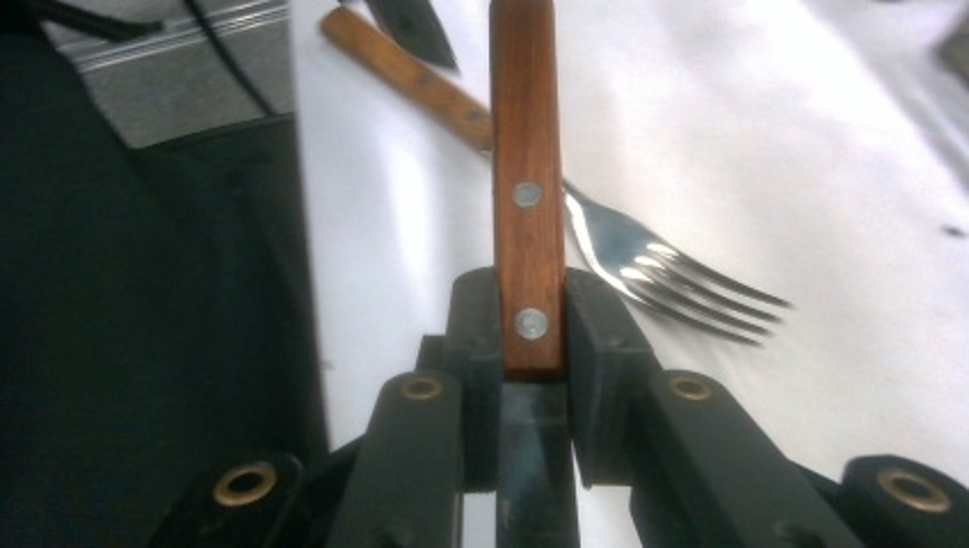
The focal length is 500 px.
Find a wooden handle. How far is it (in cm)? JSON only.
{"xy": [529, 247], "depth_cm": 9.1}
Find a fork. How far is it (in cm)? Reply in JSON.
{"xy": [682, 291], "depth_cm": 15.6}
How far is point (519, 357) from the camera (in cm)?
8.5
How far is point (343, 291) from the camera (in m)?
0.16
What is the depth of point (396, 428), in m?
0.06
